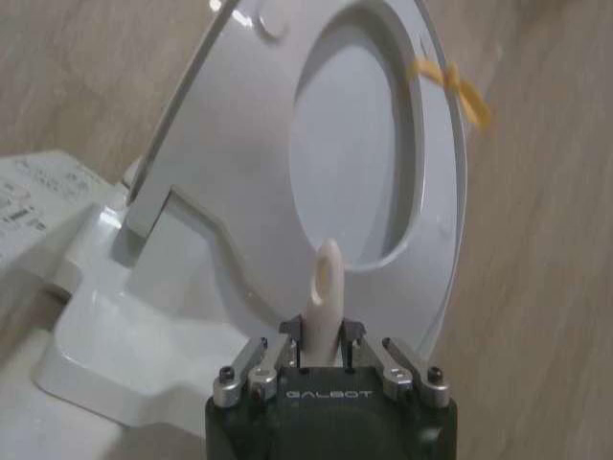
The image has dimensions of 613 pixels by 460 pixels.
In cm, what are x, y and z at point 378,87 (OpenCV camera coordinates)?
(11.3, -16.9, 48.1)

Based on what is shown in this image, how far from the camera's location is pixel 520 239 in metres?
0.68

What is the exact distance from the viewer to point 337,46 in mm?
438

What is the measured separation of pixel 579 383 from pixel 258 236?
0.57 meters

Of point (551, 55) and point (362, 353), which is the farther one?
point (551, 55)

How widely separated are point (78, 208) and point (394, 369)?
293 mm

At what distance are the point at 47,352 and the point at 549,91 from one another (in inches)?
41.01

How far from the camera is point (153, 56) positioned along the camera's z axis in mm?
541

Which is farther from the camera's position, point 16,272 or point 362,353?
point 16,272

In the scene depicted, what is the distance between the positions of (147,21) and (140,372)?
0.47m

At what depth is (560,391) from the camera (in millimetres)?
518

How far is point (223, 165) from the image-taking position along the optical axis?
298mm

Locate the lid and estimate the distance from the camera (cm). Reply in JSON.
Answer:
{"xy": [240, 182], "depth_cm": 30.4}

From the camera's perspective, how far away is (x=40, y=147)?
47.5cm

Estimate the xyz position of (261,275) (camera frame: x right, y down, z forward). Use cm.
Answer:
(-4.8, 3.4, 33.1)

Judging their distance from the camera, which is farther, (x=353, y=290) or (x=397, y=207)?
(x=397, y=207)

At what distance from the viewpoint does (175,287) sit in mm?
314

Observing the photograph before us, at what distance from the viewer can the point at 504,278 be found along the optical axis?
0.67m
